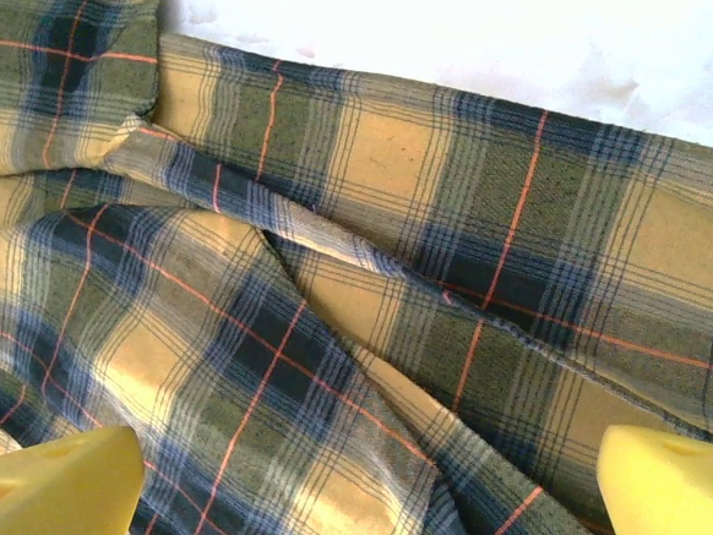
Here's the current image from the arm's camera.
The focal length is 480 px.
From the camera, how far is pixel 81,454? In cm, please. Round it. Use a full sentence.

Pixel 81,454 is at a depth of 8 centimeters.

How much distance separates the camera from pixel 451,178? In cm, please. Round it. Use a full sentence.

In camera coordinates, pixel 451,178 has a depth of 22 centimeters.

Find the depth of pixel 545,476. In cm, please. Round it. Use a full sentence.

The estimated depth of pixel 545,476 from the camera is 20 centimeters.

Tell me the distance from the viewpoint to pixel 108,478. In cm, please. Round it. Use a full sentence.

The depth at pixel 108,478 is 8 centimeters.

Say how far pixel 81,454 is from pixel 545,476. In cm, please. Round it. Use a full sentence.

The straight-line distance between pixel 81,454 and pixel 545,476 is 19 centimeters.

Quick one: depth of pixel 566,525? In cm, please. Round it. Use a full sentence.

The camera is separated from pixel 566,525 by 18 centimeters.

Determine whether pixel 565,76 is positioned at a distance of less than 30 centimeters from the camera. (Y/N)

Y

